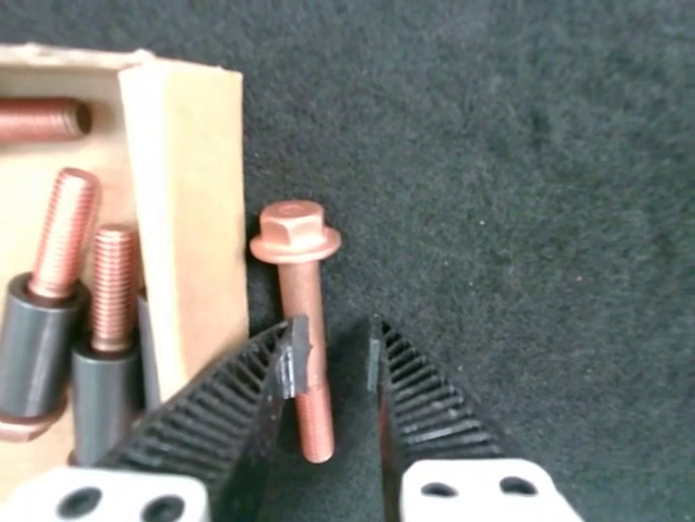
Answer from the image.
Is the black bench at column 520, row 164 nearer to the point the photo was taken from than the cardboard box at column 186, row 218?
no
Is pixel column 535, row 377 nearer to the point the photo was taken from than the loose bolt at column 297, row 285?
no
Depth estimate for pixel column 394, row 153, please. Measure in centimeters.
Its depth is about 13.9 cm.
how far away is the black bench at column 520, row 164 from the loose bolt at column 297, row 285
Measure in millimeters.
It comes to 72 mm.
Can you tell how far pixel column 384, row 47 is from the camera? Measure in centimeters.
Maybe 12.9 cm.
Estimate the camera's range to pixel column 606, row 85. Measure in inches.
Its depth is about 5.2 in.
